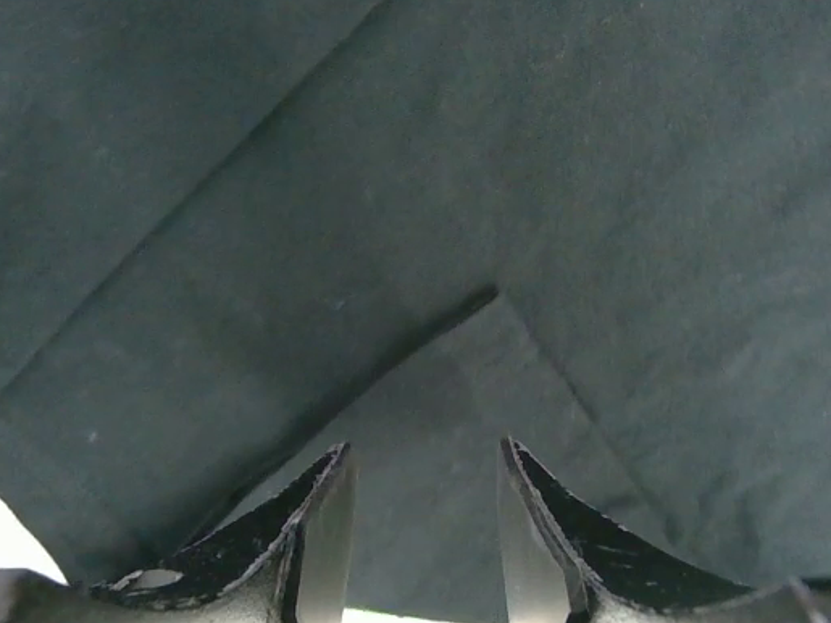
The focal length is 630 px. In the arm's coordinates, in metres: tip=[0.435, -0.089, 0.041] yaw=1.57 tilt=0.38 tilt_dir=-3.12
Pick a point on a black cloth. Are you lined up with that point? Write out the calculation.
Black cloth: at (688, 171)
Where the gripper would land: (425, 397)
Error right in the picture ≈ 0.060 m
Error up in the picture ≈ 0.060 m
Picture right, in the arm's axes = (cos(yaw), sin(yaw)) = (cos(1.57), sin(1.57)) = (0.001, 1.000)
Picture up, in the arm's axes = (-sin(yaw), cos(yaw)) = (-1.000, 0.001)
Move = error right × picture right + error up × picture up = 0.060 × (0.001, 1.000) + 0.060 × (-1.000, 0.001) = (-0.060, 0.060) m
Goal = tip + move = (0.435, -0.089) + (-0.060, 0.060) = (0.375, -0.029) m
Distance to move = √((-0.060)² + 0.060²) = 0.085 m
Lined up (within 0.02 m)? 0.085 ≥ 0.02, so no
